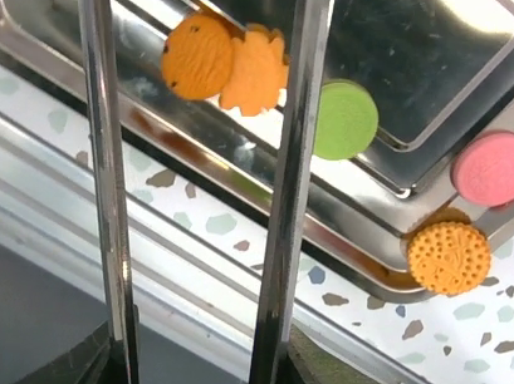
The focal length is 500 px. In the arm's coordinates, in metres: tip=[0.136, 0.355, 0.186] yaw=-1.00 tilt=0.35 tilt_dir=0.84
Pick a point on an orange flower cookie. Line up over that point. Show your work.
Orange flower cookie: pixel (449, 252)
Where the gripper would land: (230, 142)
Offset right in the image ≈ 0.140 m
Offset up in the image ≈ -0.063 m
Image right, in the arm's axes = (cos(yaw), sin(yaw)) = (cos(-1.00), sin(-1.00)) = (0.540, -0.841)
Image up, in the arm's axes = (-sin(yaw), cos(yaw)) = (0.841, 0.540)
Move = offset right × image right + offset up × image up = 0.140 × (0.540, -0.841) + (-0.063) × (0.841, 0.540) = (0.023, -0.152) m
Target = tip + move = (0.136, 0.355) + (0.023, -0.152) = (0.159, 0.203) m
Length of the move = √(0.023² + (-0.152)²) = 0.154 m
Already lined up (within 0.02 m)? 0.154 ≥ 0.02, so no
